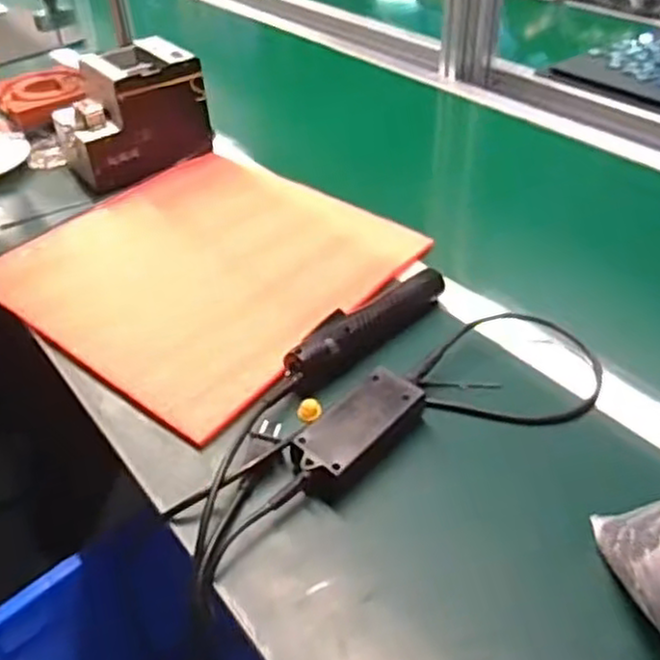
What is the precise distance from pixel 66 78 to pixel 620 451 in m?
1.01

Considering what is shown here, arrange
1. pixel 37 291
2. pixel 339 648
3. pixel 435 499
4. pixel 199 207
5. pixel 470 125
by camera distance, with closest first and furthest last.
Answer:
pixel 339 648
pixel 435 499
pixel 37 291
pixel 199 207
pixel 470 125

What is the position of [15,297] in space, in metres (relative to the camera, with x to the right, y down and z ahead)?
(-0.340, -0.035, 0.772)

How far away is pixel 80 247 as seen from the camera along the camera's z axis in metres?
0.84

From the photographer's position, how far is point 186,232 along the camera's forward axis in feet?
2.79

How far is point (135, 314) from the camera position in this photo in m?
0.77

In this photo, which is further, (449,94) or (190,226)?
(449,94)

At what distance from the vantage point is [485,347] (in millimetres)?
688

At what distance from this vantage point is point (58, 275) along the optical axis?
805 millimetres

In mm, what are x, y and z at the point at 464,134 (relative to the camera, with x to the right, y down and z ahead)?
(242, -351, 1287)

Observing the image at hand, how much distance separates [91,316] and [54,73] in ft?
1.97

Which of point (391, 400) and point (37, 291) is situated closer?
point (391, 400)

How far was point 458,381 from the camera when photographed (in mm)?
661

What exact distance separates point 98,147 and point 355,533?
63.6cm

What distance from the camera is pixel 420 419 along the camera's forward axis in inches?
24.54

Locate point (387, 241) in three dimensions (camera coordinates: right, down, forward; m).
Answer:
(0.066, -0.101, 0.818)

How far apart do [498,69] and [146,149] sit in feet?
2.27

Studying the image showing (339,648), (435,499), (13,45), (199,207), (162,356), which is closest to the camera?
(339,648)

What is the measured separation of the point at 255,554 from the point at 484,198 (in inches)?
36.97

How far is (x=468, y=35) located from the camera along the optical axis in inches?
49.40

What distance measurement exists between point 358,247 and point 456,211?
61.7 cm

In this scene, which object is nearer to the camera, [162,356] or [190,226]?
[162,356]

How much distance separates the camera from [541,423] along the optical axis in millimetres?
628
